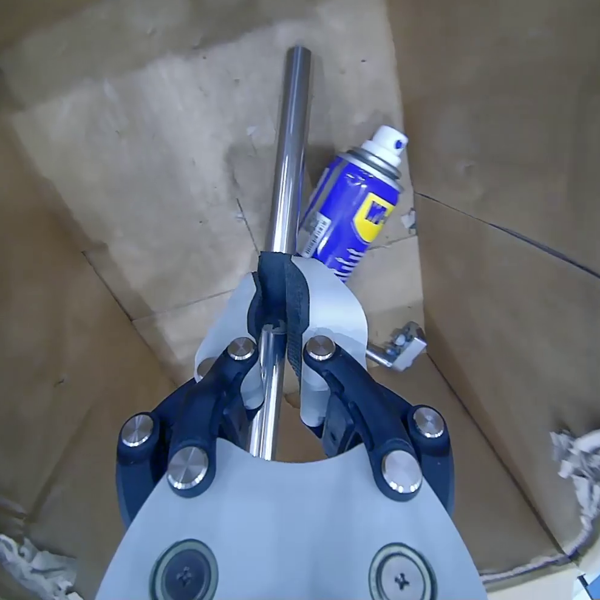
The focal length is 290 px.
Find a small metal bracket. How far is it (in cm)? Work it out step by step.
Position in the image: (405, 342)
Opposite edges: (375, 362), (424, 336)
Size in the image = sqrt((424 - 375)^2 + (362 - 336)^2) = 55 px
Real size: about 4.5 cm
Depth = focal length * real size / size in the image = 290 * 4.5 / 55 = 23.7 cm
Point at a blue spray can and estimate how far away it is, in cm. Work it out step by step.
Position in the image: (354, 208)
Opposite edges: (321, 176), (388, 216)
Size in the image = sqrt((388 - 321)^2 + (216 - 176)^2) = 78 px
Real size: about 4.2 cm
Depth = focal length * real size / size in the image = 290 * 4.2 / 78 = 15.6 cm
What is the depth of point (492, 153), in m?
0.113
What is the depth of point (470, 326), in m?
0.166
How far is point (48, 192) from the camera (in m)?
0.172
